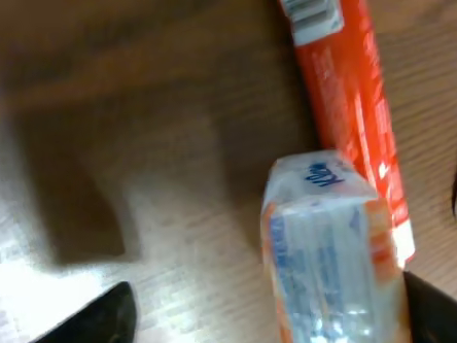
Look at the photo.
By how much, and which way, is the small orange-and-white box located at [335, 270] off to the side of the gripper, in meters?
right 0.017
